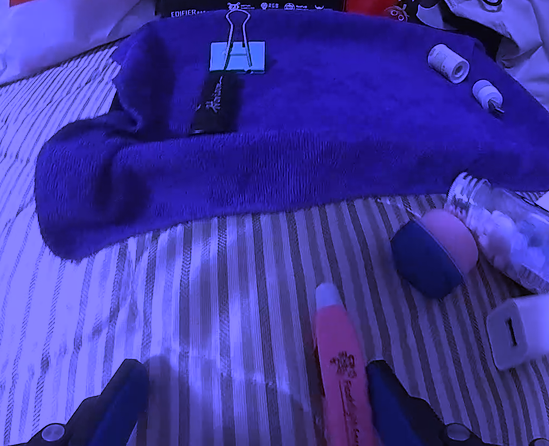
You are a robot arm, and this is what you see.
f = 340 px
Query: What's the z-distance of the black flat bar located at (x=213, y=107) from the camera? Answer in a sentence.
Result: The range from the camera to the black flat bar located at (x=213, y=107) is 18.8 centimeters.
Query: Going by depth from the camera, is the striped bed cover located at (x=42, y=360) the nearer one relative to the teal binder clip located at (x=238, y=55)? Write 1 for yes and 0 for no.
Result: 1
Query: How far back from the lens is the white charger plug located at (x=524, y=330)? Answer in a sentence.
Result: The camera sees the white charger plug located at (x=524, y=330) at a depth of 10.1 centimeters.
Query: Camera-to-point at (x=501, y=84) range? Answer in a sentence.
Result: In this image, the depth of the point at (x=501, y=84) is roughly 25.0 centimeters.
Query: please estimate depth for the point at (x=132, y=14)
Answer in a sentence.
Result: The point at (x=132, y=14) has a depth from the camera of 29.6 centimeters.
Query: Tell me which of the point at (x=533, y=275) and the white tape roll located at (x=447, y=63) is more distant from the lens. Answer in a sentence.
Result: Measured from the camera, the farther of the point at (x=533, y=275) and the white tape roll located at (x=447, y=63) is the white tape roll located at (x=447, y=63).
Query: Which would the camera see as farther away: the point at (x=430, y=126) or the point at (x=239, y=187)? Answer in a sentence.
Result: Between the point at (x=239, y=187) and the point at (x=430, y=126), the one that lies farther from the camera is the point at (x=430, y=126).
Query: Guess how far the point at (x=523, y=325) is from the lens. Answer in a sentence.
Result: The distance from the camera to the point at (x=523, y=325) is 10.2 centimeters.
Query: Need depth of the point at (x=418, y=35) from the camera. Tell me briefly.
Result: The depth of the point at (x=418, y=35) is 28.6 centimeters.
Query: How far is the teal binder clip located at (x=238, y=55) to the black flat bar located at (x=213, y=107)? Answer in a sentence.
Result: The real-world distance between the teal binder clip located at (x=238, y=55) and the black flat bar located at (x=213, y=107) is approximately 7.7 centimeters.
